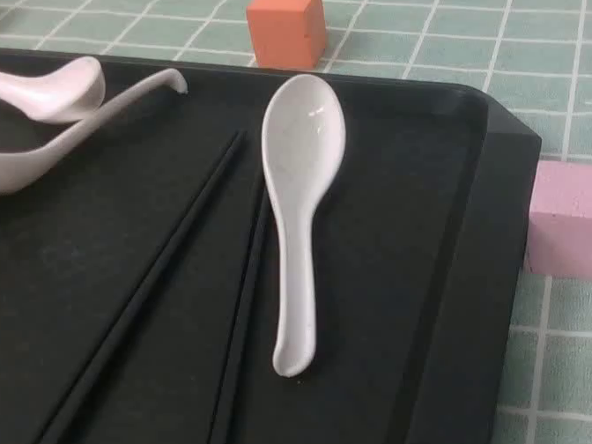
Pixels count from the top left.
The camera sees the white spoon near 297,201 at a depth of 35.1 centimeters.
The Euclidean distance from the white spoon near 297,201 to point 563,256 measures 11.6 centimeters.
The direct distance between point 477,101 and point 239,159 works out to 12.1 centimeters.
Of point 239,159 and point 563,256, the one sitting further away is point 239,159.
